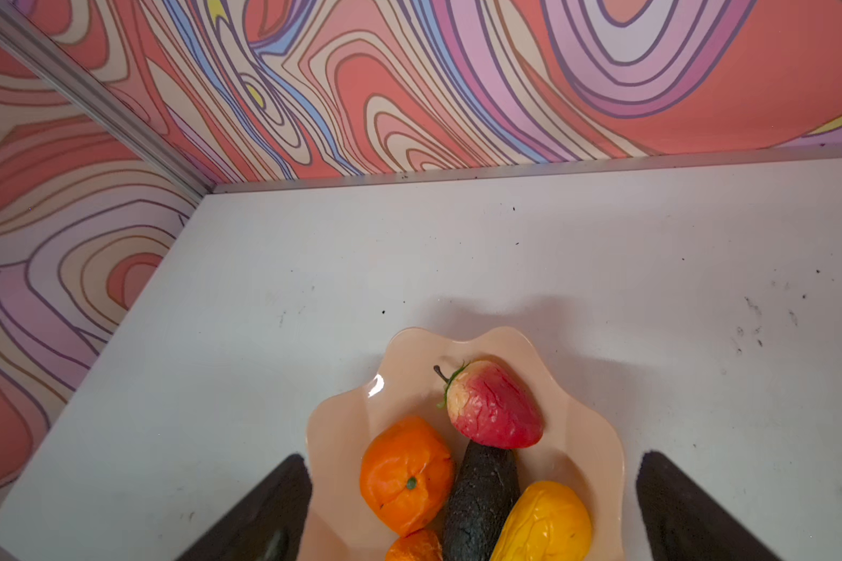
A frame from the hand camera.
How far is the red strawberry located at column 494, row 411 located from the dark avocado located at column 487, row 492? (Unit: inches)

2.0 inches

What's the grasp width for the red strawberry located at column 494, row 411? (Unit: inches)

2.4 inches

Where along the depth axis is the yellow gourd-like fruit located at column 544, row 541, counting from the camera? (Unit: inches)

8.5 inches

